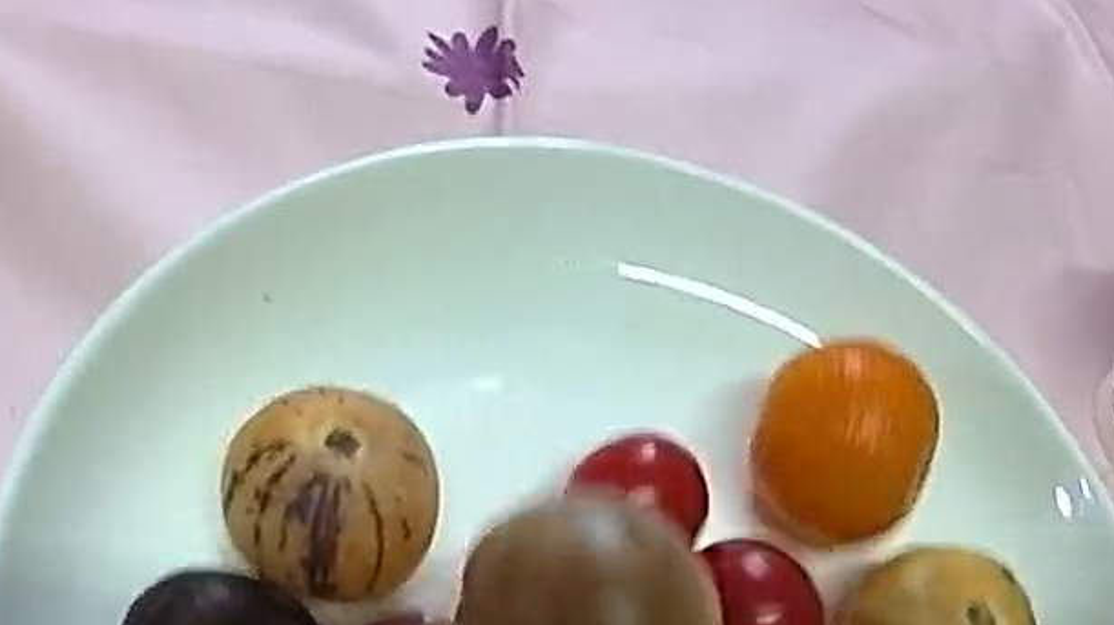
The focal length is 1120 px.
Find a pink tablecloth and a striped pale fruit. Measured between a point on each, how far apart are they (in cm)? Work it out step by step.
Pink tablecloth: at (117, 66), depth ≈ 28.4 cm
Striped pale fruit: at (327, 492), depth ≈ 19.9 cm
Gap in the image plane ≈ 13.5 cm
Depth gap = 28.4 - 19.9 = 8.5 cm
Total distance = √(gap in the image plane² + depth gap²) = √(13.5² + 8.5²) = 16.0 cm
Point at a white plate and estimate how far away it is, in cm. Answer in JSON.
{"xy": [480, 245], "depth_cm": 26.4}
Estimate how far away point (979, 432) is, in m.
0.266
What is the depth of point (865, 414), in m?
0.224
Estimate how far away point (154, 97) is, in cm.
28.1
